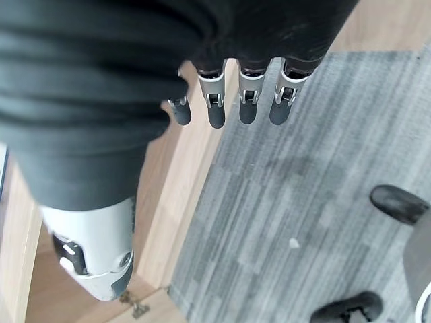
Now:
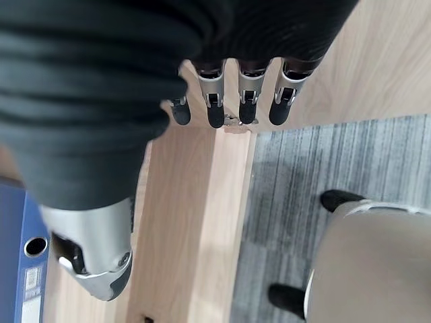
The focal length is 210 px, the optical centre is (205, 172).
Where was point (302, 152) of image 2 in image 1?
hidden
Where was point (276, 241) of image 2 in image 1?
[238, 166]
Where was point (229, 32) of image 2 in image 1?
on the gripper
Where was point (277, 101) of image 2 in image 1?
on the gripper
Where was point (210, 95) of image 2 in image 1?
on the gripper
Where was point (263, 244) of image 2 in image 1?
[227, 168]
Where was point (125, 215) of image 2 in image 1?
on the gripper
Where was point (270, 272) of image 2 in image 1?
[227, 192]
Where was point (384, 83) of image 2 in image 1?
out of view
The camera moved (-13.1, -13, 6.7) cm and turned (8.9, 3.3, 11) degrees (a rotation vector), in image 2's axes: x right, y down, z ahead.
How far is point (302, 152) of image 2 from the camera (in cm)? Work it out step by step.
In image 1: hidden, so can't triangulate
Depth: about 59.7 cm
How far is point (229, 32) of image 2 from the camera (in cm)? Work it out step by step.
In image 1: it moves with the camera, so can't triangulate
Depth: about 6.4 cm
